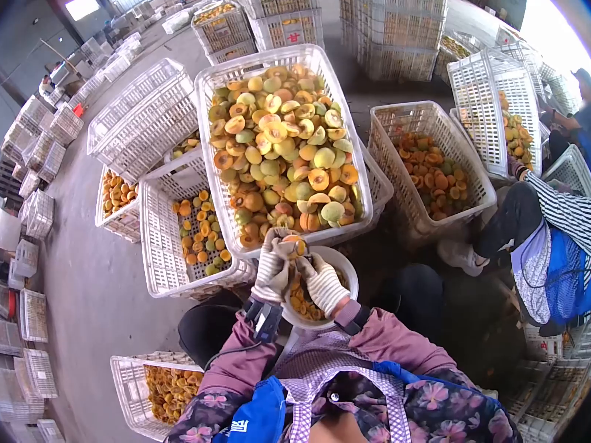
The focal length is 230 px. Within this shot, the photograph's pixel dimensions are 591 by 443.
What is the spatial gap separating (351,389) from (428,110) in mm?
1049

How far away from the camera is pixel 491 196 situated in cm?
57.2

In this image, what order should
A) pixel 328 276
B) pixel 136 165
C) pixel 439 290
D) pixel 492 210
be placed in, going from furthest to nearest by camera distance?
pixel 136 165, pixel 492 210, pixel 439 290, pixel 328 276

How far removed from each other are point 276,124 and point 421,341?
1.693 feet

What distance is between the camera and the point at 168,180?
34.73 inches

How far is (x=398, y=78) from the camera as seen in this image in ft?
3.96

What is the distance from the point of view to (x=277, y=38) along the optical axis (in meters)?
0.86

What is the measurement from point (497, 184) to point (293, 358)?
3.027 ft

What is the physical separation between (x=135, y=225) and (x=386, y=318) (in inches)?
46.25

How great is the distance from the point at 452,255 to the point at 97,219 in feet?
5.46

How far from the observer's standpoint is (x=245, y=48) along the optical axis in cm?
125.3

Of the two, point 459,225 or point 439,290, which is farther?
point 459,225

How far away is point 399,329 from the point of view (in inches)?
13.32

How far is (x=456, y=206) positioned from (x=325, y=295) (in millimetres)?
723

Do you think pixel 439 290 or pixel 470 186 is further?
pixel 470 186

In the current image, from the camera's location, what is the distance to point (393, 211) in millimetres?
901

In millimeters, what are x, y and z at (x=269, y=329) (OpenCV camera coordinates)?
(-42, 182, 349)

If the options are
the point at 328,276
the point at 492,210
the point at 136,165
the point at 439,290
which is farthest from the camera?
the point at 136,165

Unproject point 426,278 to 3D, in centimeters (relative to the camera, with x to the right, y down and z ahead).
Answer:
(30.5, 13.0, 45.2)

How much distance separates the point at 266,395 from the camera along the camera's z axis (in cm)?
24.8

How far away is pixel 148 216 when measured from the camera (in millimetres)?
779

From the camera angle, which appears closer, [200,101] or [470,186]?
[200,101]

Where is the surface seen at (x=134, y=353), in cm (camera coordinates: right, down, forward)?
(-85.5, 71.0, 83.1)
